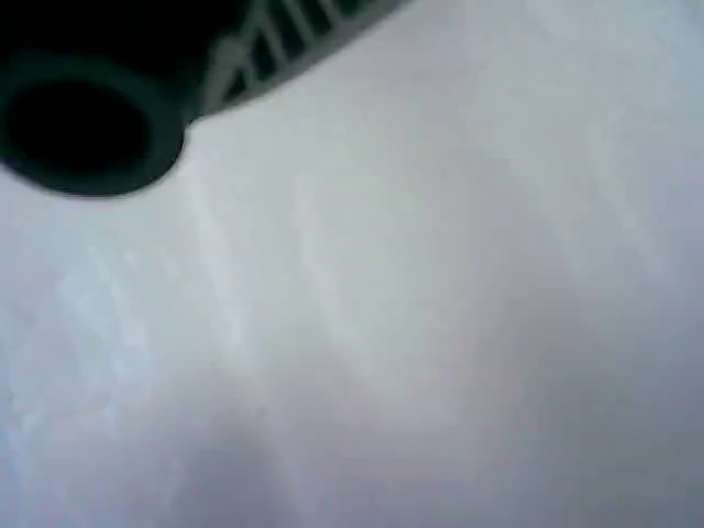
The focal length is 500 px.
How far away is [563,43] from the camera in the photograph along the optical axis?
161 millimetres

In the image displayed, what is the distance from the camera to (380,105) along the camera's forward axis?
17.4 cm

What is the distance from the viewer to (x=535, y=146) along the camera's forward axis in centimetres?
17.7

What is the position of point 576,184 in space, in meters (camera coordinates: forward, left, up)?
(0.182, -0.084, 0.026)

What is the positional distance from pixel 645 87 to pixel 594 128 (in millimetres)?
19

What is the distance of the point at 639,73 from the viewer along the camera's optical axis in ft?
0.537

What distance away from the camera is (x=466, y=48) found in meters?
0.164

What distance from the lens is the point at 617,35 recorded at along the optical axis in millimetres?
159

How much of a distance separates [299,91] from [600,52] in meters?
0.099

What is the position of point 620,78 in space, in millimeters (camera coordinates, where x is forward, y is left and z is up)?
(165, -91, 58)

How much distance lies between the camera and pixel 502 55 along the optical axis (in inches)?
6.46

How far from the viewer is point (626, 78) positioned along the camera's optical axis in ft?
0.540

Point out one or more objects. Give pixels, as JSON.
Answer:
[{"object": "black tubular sleeve", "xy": [77, 125]}]

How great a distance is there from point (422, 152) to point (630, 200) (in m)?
0.078
